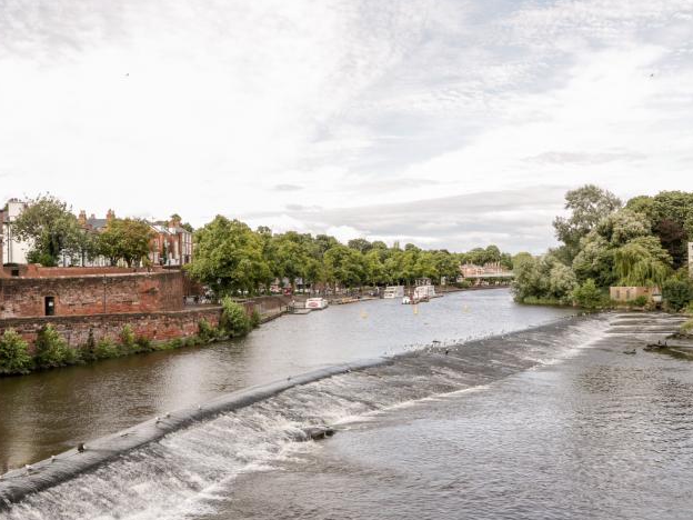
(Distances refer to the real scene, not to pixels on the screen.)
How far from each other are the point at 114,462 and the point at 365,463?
810cm

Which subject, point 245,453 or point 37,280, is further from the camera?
point 37,280

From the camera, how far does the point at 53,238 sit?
69.9 metres

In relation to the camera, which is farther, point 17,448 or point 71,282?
point 71,282

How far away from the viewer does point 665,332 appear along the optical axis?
63.9m

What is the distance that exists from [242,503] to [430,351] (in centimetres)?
2830

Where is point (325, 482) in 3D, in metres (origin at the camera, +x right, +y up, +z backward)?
(-0.64, -6.95, -19.98)

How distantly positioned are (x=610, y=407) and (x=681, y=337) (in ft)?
112

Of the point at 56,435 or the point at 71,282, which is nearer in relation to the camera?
the point at 56,435

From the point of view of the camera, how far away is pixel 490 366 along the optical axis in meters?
41.9

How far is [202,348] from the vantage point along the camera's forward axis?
176 ft

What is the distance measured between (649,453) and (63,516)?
1910 centimetres

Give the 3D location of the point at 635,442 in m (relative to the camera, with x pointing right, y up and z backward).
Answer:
(10.87, -6.87, -24.23)

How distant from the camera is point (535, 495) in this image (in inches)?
749

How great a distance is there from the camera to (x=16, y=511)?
51.7 ft

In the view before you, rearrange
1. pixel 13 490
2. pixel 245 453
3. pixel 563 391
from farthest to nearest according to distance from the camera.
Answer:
1. pixel 563 391
2. pixel 245 453
3. pixel 13 490

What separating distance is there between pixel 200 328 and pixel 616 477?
42823 mm

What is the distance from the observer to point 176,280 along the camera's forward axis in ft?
206

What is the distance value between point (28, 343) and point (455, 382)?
2723cm

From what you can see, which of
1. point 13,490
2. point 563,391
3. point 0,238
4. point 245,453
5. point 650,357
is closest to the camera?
point 13,490

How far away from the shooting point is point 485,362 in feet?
140

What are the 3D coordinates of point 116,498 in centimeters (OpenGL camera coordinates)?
(-646, -668, -1790)

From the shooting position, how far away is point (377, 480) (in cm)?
2018
